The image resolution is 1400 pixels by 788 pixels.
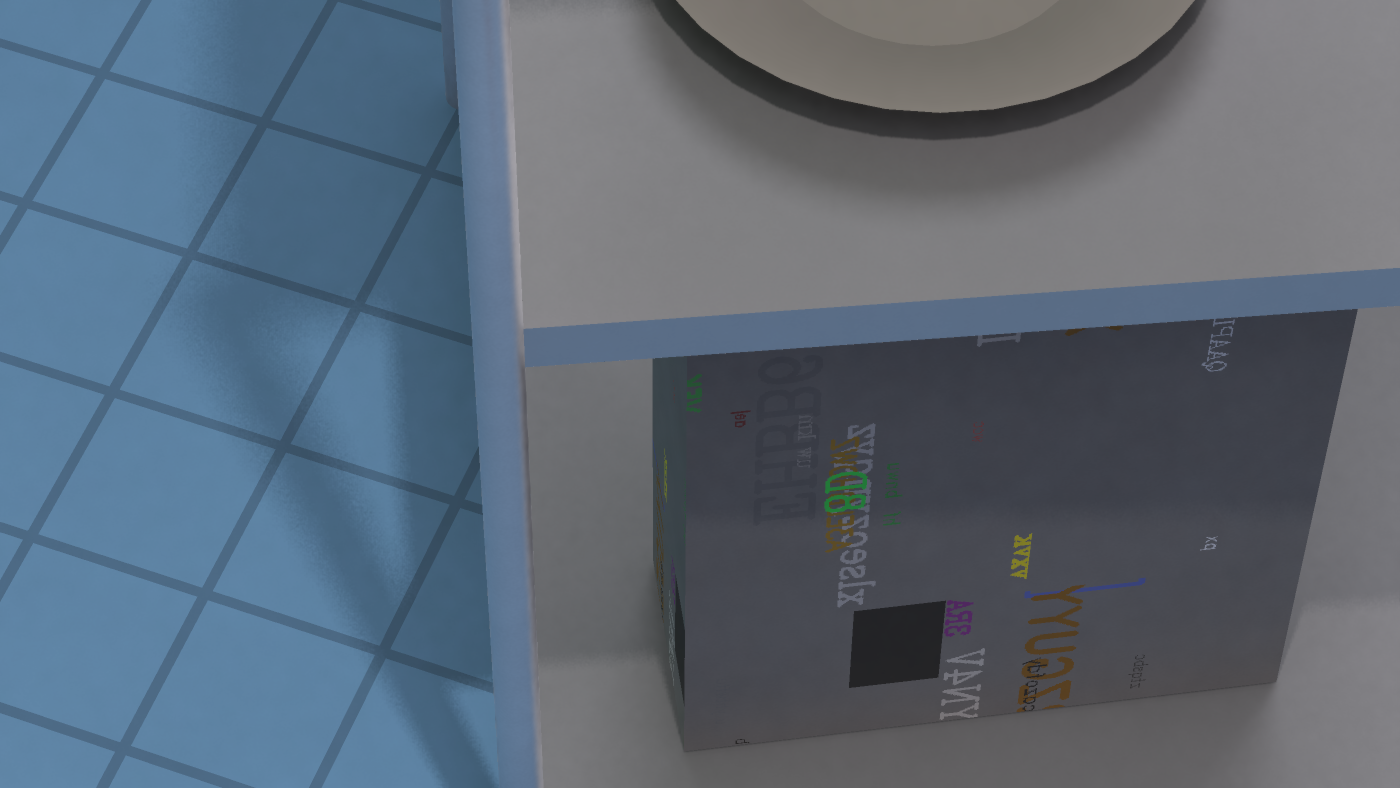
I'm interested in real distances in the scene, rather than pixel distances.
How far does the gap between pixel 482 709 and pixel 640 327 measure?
0.885 feet

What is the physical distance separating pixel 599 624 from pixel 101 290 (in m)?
0.202

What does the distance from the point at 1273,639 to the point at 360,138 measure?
13.39 inches

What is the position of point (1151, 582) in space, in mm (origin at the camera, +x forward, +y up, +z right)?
(1160, -51, 122)

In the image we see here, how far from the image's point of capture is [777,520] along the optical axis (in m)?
1.110

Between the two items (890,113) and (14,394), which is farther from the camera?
(14,394)

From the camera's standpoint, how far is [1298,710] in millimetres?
1207

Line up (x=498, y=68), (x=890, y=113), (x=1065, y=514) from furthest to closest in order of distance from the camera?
(x=1065, y=514) → (x=890, y=113) → (x=498, y=68)

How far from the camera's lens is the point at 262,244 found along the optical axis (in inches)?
51.98

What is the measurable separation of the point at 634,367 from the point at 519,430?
0.277m

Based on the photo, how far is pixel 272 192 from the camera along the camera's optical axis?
1332 mm

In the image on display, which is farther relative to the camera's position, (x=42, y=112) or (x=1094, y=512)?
(x=42, y=112)

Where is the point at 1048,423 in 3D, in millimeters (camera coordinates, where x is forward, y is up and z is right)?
(1091, -7, 89)

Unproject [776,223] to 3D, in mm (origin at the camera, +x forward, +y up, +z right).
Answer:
(994, 39, 18)

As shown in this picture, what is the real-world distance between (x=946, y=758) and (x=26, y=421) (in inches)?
11.70

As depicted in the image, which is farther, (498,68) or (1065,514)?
(1065,514)

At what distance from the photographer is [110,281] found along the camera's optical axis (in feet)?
4.303

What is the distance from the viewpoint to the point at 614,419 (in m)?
1.264

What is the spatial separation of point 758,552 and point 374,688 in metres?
0.157

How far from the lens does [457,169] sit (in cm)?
133.8

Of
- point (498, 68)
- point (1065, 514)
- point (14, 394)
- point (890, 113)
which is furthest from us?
point (14, 394)

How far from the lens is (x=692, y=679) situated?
1167 millimetres

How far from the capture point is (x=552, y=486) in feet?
4.102
